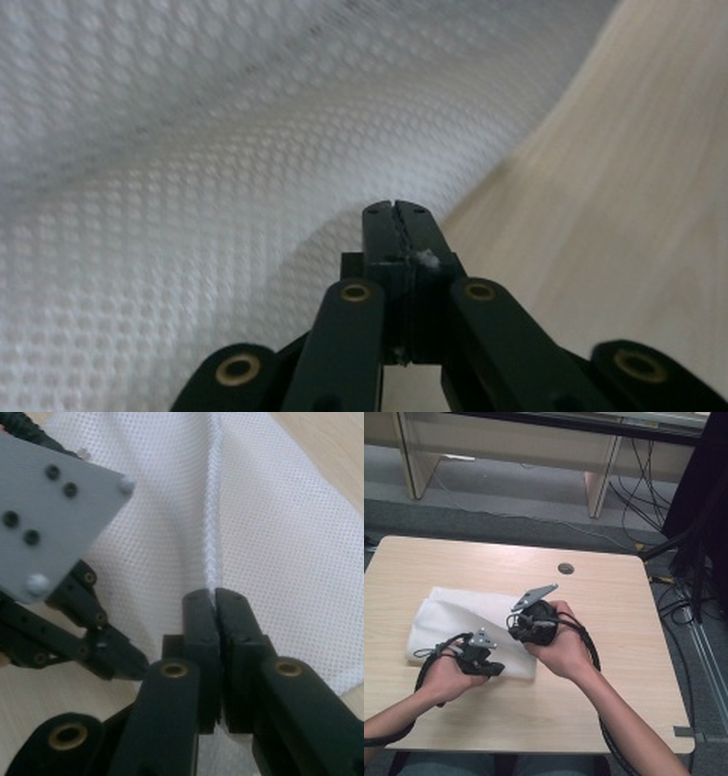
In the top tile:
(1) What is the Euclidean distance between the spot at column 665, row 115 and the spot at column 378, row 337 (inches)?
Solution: 8.1 in.
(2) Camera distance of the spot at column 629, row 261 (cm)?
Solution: 14.9 cm.
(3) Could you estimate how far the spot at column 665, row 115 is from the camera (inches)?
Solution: 7.2 in.
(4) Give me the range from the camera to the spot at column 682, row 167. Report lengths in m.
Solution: 0.171 m.
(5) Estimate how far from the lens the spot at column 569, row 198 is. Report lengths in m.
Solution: 0.154 m.
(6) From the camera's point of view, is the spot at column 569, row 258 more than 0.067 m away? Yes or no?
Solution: Yes.
